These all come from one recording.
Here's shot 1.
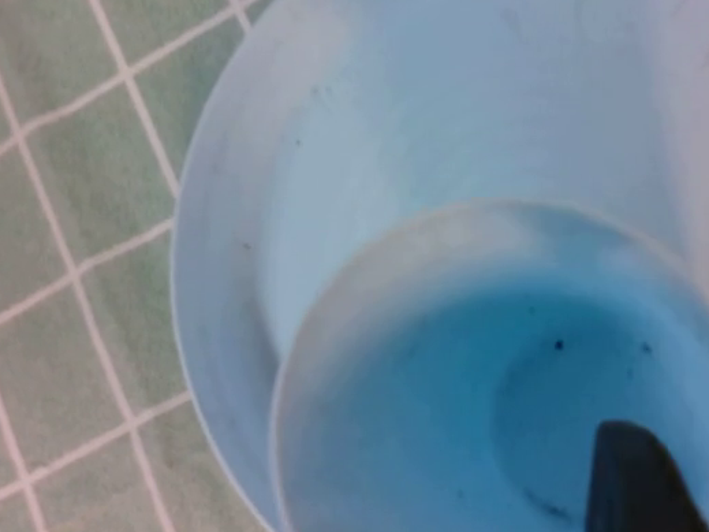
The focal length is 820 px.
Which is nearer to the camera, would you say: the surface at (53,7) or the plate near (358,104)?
the plate near (358,104)
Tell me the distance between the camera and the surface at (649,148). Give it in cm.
21.2 centimetres
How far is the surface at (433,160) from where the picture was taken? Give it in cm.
23.1 centimetres
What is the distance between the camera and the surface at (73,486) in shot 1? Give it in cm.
26.5 centimetres
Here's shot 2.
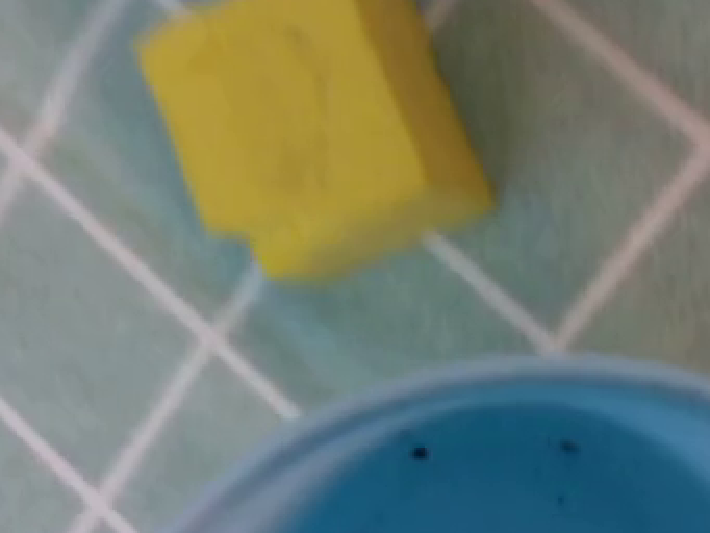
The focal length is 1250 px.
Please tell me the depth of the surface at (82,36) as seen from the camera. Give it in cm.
25.6 centimetres
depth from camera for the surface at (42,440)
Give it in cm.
26.4 centimetres
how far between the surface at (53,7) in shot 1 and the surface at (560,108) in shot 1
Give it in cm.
16.8 centimetres
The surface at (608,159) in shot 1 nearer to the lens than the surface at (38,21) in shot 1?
yes
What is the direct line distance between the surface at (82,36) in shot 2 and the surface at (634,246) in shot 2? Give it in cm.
11.6 centimetres
